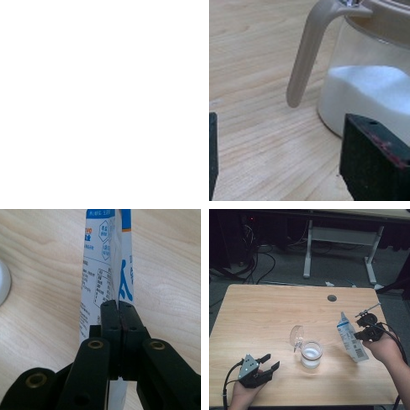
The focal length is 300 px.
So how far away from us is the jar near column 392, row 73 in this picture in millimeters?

187 mm

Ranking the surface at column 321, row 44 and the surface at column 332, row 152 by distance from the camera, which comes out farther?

the surface at column 321, row 44

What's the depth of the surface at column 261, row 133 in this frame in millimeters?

203 mm

